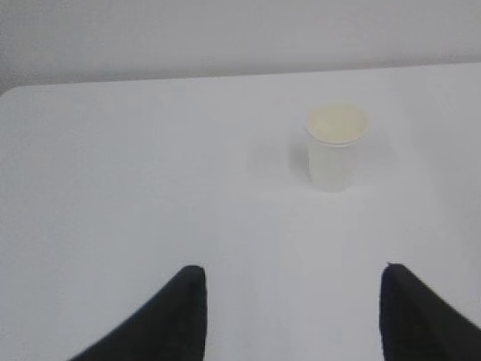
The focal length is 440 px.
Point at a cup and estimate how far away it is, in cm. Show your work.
Pixel: (337, 126)
Endpoints: (337, 103), (337, 191)
Apparent size = 191 − 103 = 88 px
Real size ≈ 10.0 cm
Distance from the camera = focal length × real size / apparent size = 440 × 10.0 / 88 = 50.0 cm
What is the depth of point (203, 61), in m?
0.694
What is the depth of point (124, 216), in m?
0.489
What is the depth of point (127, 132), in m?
0.592
